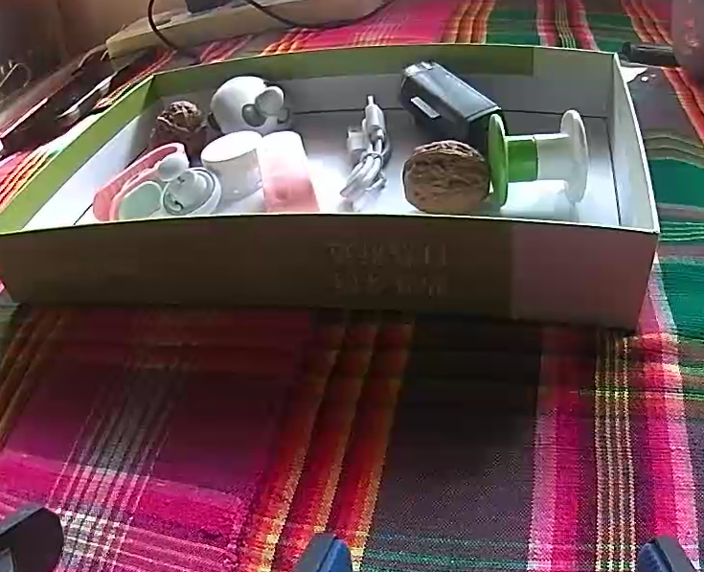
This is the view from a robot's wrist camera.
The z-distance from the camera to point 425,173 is 19.6 cm.
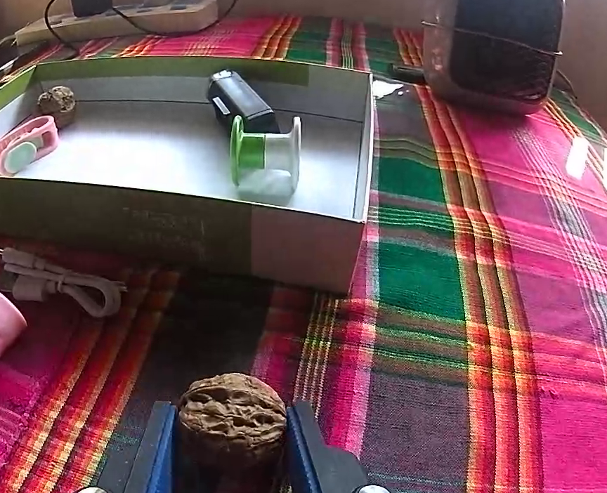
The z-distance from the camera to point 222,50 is 36.8 cm.
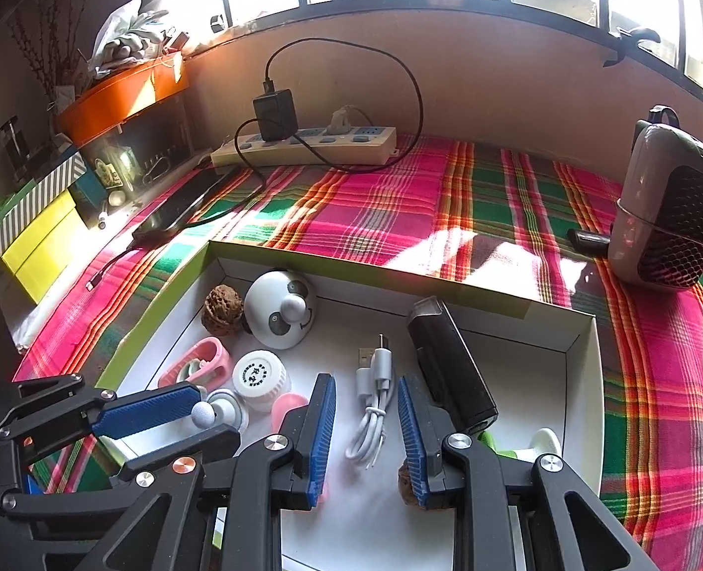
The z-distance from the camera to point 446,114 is 36.0 cm.
